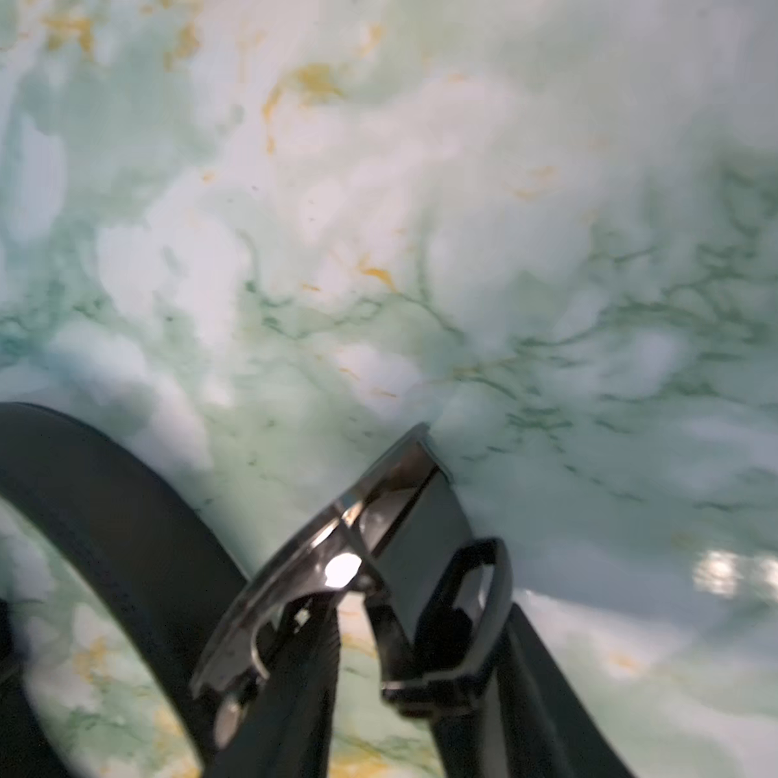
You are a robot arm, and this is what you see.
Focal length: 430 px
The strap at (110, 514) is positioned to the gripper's left.
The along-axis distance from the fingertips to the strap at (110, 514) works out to 3.0 cm.
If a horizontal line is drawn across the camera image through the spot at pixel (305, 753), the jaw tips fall above it.
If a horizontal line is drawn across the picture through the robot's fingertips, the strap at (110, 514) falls above it.
